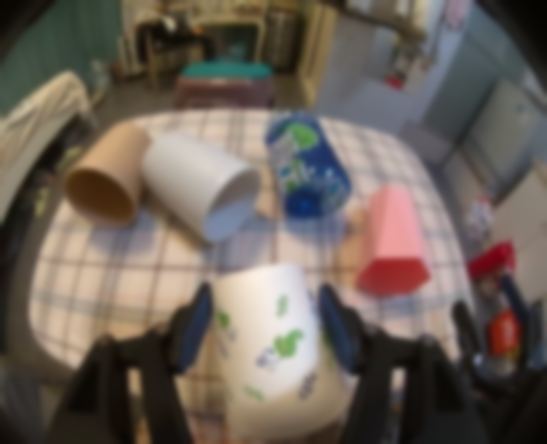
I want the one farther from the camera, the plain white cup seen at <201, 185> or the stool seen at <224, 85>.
the stool
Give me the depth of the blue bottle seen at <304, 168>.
16.4 centimeters
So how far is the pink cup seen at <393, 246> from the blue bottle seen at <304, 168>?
9.5 centimeters
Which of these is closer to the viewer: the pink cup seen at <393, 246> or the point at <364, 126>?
the pink cup seen at <393, 246>
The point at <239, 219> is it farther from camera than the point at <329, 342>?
yes
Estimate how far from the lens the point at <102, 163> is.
12.9 centimeters
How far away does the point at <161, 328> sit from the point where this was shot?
7.3 centimeters
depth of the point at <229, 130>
27.9 centimeters
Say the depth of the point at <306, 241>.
20.1 centimeters
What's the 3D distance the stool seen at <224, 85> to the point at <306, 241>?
57.3 centimeters
